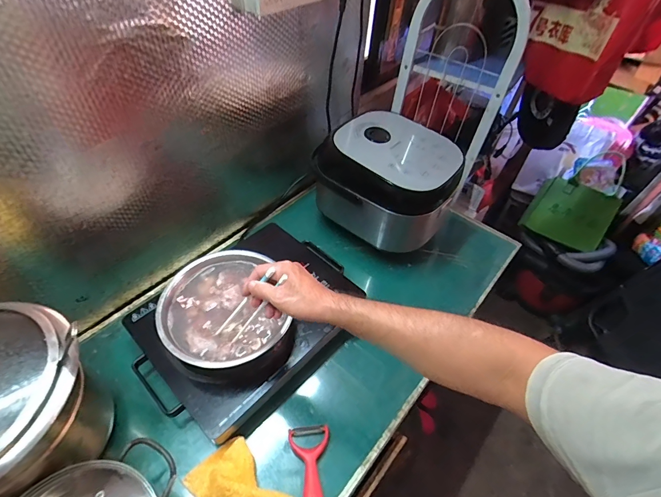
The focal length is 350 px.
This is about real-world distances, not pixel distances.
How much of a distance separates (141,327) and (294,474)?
15.30 inches

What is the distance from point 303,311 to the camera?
45.9cm

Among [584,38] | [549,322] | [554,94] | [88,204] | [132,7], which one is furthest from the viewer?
[549,322]

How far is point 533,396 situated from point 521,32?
869 mm

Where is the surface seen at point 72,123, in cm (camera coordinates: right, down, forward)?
(-39.0, -18.9, 52.9)

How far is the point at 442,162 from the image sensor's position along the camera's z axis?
2.677 feet

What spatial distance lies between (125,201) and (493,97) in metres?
0.937

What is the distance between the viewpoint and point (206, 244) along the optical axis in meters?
0.904

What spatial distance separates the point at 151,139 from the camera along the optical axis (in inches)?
25.07

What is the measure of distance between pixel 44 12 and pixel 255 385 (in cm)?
60.9

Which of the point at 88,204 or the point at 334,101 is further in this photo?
the point at 334,101

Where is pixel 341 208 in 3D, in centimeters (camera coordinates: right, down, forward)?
(2.8, -10.0, 86.5)

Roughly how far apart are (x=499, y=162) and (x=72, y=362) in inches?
80.46

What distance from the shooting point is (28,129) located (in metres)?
0.492

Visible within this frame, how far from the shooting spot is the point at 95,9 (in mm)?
478

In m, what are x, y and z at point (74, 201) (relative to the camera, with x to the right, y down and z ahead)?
(-0.432, -0.080, 0.590)

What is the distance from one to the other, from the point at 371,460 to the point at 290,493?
0.477ft

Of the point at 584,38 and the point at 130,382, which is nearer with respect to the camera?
the point at 130,382

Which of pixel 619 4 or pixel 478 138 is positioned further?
pixel 478 138

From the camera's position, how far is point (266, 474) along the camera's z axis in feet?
1.907

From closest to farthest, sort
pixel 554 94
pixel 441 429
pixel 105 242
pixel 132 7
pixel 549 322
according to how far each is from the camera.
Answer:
1. pixel 132 7
2. pixel 105 242
3. pixel 554 94
4. pixel 441 429
5. pixel 549 322

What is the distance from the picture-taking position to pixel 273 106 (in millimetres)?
841

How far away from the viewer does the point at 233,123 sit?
2.513 feet
